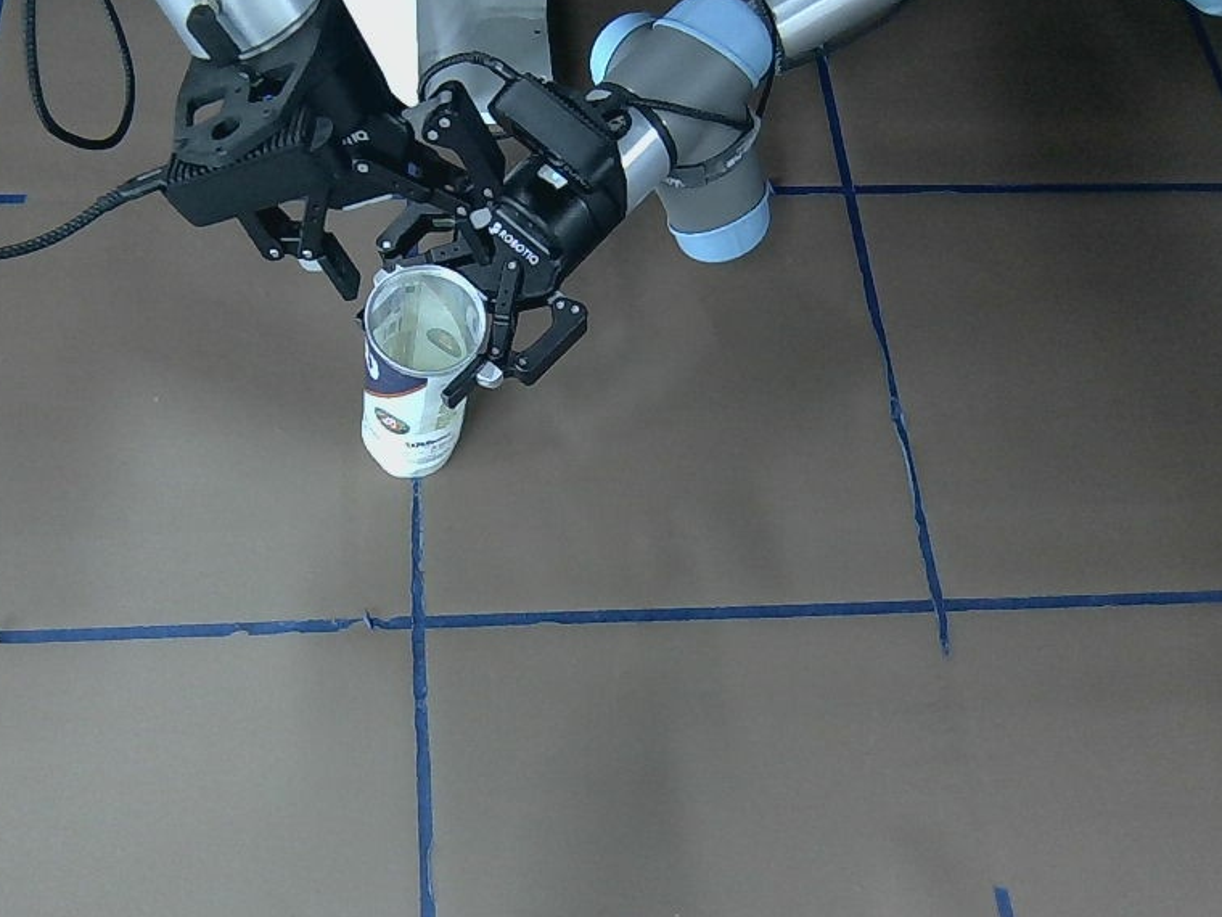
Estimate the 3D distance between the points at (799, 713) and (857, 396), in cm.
28.0
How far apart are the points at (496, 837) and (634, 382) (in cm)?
38.3
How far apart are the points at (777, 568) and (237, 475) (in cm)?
43.1
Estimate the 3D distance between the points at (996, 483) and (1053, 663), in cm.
15.1
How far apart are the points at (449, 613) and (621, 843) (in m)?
0.206
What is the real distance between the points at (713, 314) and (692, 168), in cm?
20.8
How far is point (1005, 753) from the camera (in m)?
0.815
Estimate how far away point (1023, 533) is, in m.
0.886
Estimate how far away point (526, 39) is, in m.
1.064
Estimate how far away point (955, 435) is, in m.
0.923
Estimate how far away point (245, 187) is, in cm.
48.6
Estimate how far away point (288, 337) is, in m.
0.928
